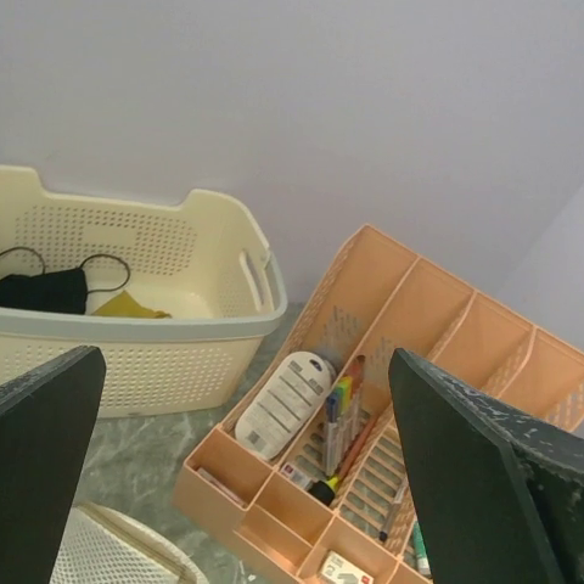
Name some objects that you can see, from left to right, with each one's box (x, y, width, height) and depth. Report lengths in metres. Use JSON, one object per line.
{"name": "white mesh basket", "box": [50, 504, 158, 80], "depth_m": 0.423}
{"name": "yellow cloth", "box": [92, 291, 80, 28], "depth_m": 0.800}
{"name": "pen", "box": [324, 391, 15, 85], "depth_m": 0.630}
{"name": "pen", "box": [348, 354, 18, 82], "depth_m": 0.669}

